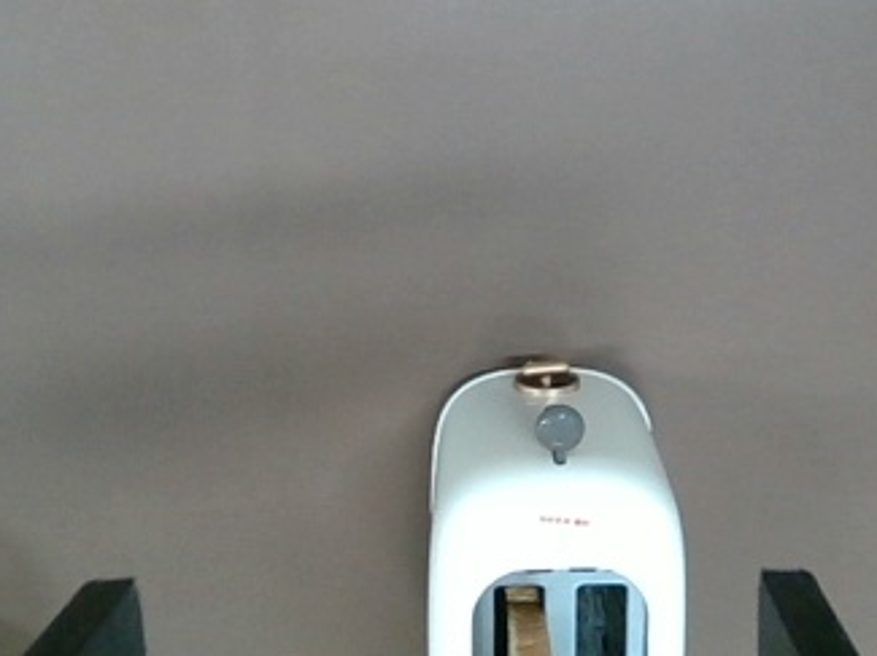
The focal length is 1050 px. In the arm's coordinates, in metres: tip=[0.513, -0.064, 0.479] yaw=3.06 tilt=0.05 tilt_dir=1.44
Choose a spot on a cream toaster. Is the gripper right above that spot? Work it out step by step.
Cream toaster: pixel (557, 603)
Where the gripper would land: (498, 176)
Gap right in the picture ≈ 0.028 m
Gap up in the picture ≈ -0.192 m
Picture right, in the arm's axes = (cos(yaw), sin(yaw)) = (cos(3.06), sin(3.06)) = (-0.997, 0.082)
Picture up, in the arm's axes = (-sin(yaw), cos(yaw)) = (-0.082, -0.997)
Move = gap right × picture right + gap up × picture up = 0.028 × (-0.997, 0.082) + (-0.192) × (-0.082, -0.997) = (-0.012, 0.194) m
New position = tip + move = (0.513, -0.064) + (-0.012, 0.194) = (0.501, 0.130) m
Distance to move = √((-0.012)² + 0.194²) = 0.194 m
Lined up (within 0.02 m)? 0.194 ≥ 0.02, so no
